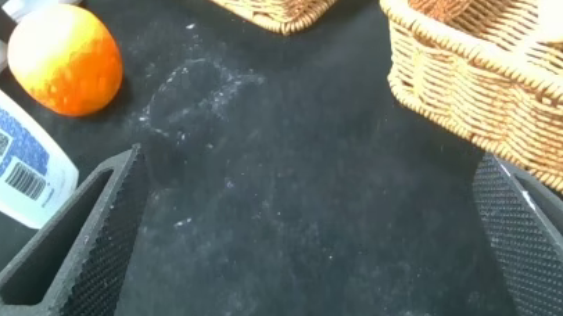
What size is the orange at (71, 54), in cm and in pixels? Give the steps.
Physical span ≈ 7.0 cm
Endpoints: (31, 94), (102, 24)
Apparent span = √((102 − 31)² + (94 − 24)²) = 100 px
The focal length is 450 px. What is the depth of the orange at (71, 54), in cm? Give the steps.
Depth = focal length × physical span ÷ apparent span = 450 × 7.0 ÷ 100 = 31.5 cm
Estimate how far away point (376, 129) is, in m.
0.269
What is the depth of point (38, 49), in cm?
29.7
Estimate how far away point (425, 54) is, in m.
0.225
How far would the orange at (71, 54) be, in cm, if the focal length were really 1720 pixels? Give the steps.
Depth = focal length × physical span ÷ apparent span = 1720 × 7.0 ÷ 100 = 120.4 cm
